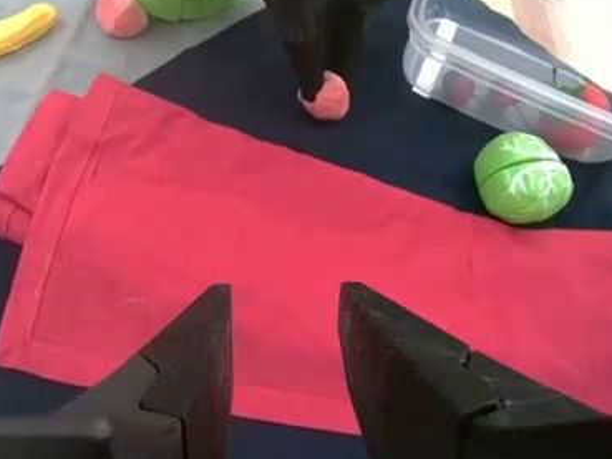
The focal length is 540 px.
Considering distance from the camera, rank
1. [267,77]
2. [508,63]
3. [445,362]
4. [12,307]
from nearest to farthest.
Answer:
[445,362], [12,307], [267,77], [508,63]

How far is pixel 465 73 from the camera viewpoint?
337 mm

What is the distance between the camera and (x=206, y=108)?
301mm

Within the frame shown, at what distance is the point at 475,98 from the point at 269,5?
0.502 feet

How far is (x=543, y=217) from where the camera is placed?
315mm

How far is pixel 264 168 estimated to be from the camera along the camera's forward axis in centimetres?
28.8

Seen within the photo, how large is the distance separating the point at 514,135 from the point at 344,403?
17.7 cm

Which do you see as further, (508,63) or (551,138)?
(508,63)

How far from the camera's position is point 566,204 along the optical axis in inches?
13.44

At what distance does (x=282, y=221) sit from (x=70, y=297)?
109mm

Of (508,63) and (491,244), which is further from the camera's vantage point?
(508,63)

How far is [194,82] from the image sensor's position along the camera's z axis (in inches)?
12.14

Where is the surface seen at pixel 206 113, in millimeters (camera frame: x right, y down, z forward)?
(-57, -66, 299)

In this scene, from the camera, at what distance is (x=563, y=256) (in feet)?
0.98

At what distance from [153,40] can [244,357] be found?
20.0 centimetres

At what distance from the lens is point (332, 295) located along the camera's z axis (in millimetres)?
265

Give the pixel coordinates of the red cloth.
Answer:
(251, 247)

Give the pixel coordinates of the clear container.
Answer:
(541, 48)

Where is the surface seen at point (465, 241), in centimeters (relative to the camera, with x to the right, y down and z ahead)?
(8.4, 0.6, 30.3)
